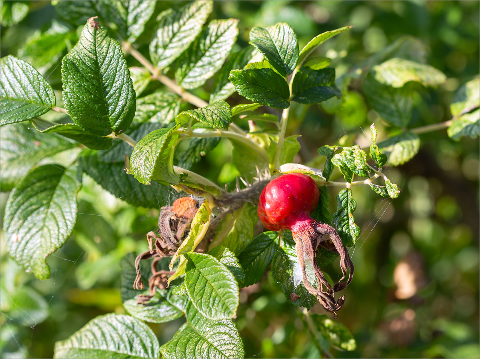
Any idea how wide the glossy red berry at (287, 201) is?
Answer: Close to 2.4 cm.
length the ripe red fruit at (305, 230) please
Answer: About 5.1 cm.
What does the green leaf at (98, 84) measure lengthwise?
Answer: About 4.5 cm.
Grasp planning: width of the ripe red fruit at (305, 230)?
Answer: Something like 2.0 cm.
